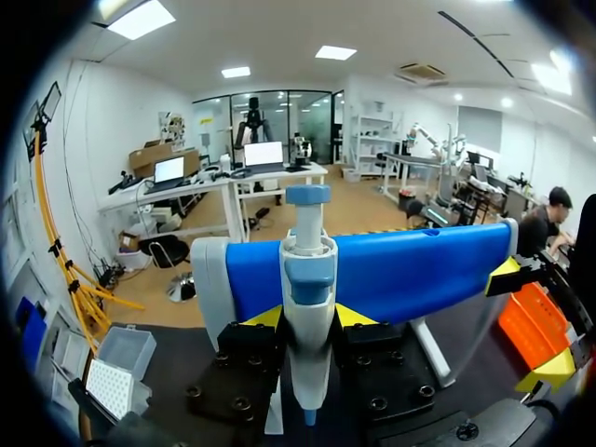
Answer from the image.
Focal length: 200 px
Q: Which is further into the scene, point (155, 259) or point (325, 127)? Reply in plain English.
A: Point (325, 127), I'd say.
Q: At what distance from the camera does point (282, 235) appear? Reply in plain English.
A: I'd estimate 2.16 m.
Q: In this picture, how far from the camera is point (304, 107)? Reply in plain English.
A: Close to 4.75 m.
Q: How much depth separates point (160, 152) from point (289, 146)? Reply in plain English.
A: Close to 2.91 m.
Q: Can you tell how far point (430, 98) is from the camera? Reply in plain English.
A: Depth: 3.62 m.
